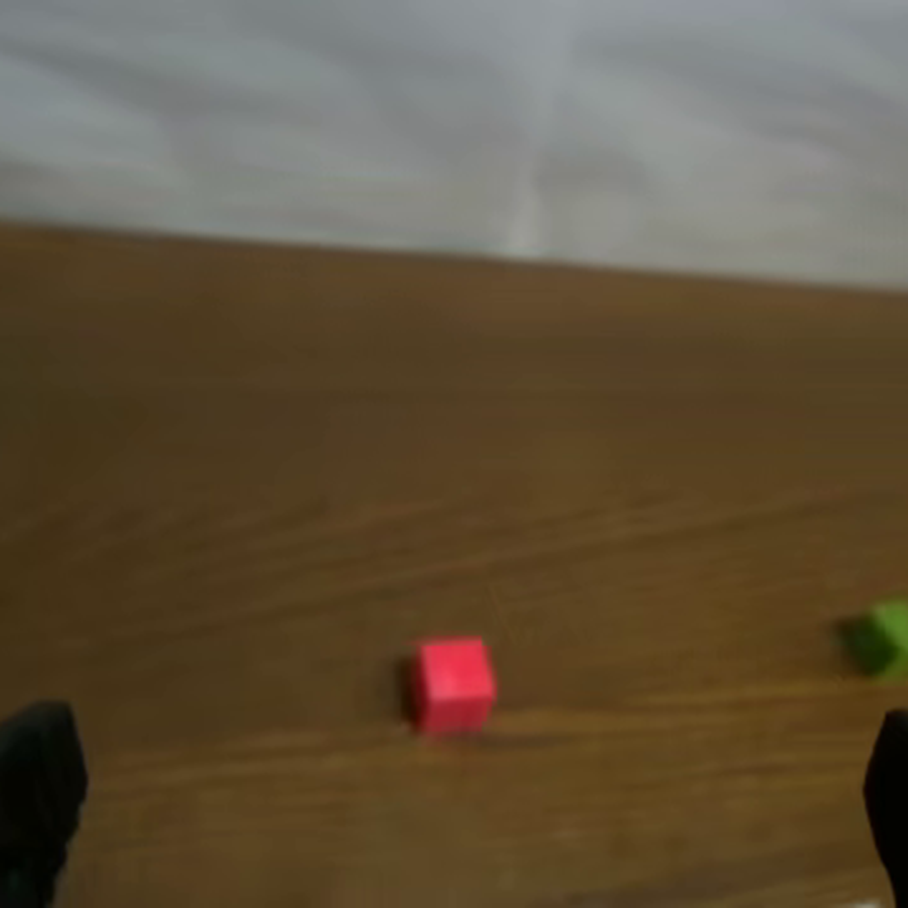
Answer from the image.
Q1. After a vertical cut through the gripper's center, which piece, left or right, should I keep to hold on to the green cube at pixel x=894, y=639?
A1. right

Q2. If I drag the green cube at pixel x=894, y=639 straight toward the red cube at pixel x=457, y=692, which way does it move in the image, right or left?
A2. left

